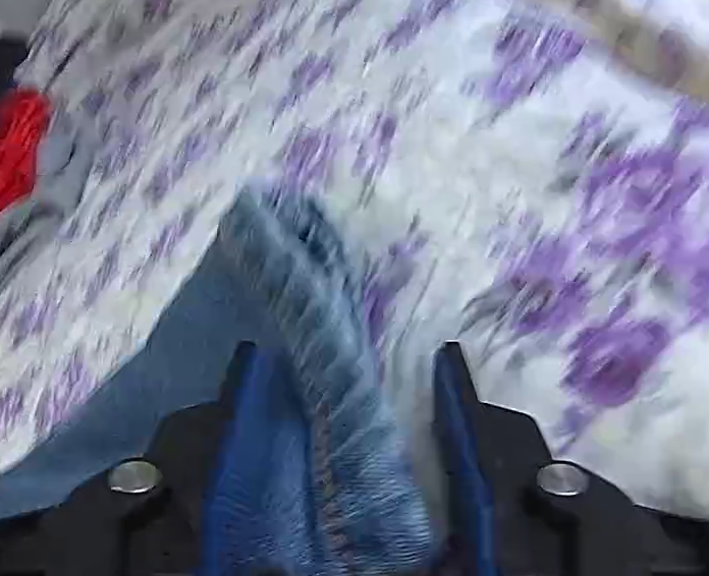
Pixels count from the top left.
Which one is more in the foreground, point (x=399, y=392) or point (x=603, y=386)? point (x=603, y=386)
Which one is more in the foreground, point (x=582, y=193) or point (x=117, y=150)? point (x=582, y=193)
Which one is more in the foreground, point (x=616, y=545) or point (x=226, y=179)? point (x=616, y=545)
